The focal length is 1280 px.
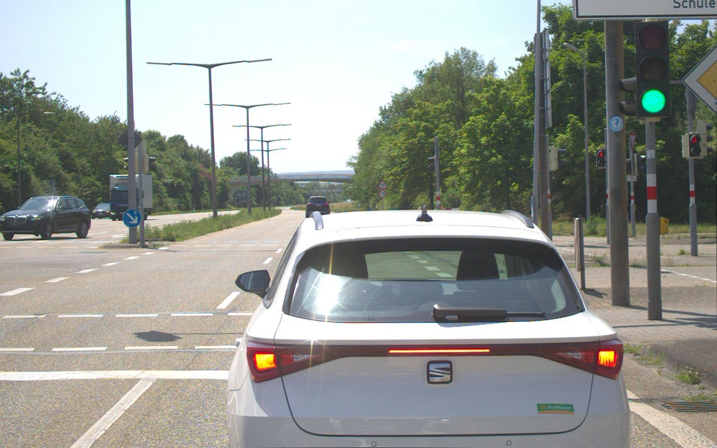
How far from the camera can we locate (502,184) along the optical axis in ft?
221

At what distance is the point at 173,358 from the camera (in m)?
12.1

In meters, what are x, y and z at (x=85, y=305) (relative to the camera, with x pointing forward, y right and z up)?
(17.90, -3.79, -1.20)

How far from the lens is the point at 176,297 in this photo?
19.3m

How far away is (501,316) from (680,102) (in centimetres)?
1045

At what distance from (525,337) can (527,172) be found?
59752 millimetres

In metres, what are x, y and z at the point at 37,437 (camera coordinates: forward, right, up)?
(8.07, -2.01, -1.36)

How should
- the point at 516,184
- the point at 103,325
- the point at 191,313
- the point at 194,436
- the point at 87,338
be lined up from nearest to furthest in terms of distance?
1. the point at 194,436
2. the point at 87,338
3. the point at 103,325
4. the point at 191,313
5. the point at 516,184

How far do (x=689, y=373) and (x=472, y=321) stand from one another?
5864mm

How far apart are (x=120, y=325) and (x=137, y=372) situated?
4.16m

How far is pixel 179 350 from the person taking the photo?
1266cm

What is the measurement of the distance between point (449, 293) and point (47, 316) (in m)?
12.1

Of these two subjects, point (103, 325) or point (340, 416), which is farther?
point (103, 325)

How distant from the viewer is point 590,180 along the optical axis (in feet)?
196

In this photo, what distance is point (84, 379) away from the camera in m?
10.8

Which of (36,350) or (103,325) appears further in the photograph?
(103,325)

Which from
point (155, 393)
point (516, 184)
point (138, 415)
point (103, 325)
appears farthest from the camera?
point (516, 184)

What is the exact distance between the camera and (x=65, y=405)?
9.46 meters

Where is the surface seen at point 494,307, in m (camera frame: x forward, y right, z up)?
(4.83, 0.53, -0.33)

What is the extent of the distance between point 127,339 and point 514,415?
376 inches

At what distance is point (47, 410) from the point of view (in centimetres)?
914

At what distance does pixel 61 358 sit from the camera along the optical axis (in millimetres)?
12135

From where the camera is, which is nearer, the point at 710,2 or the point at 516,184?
the point at 710,2
